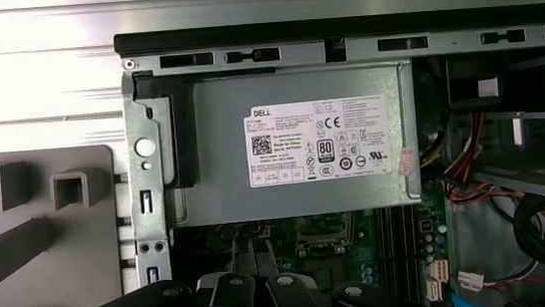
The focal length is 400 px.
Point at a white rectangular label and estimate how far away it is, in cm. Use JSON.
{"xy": [330, 138], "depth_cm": 21.4}
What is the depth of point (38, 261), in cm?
35.9
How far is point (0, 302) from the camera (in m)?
0.36
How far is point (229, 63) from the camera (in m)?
0.20
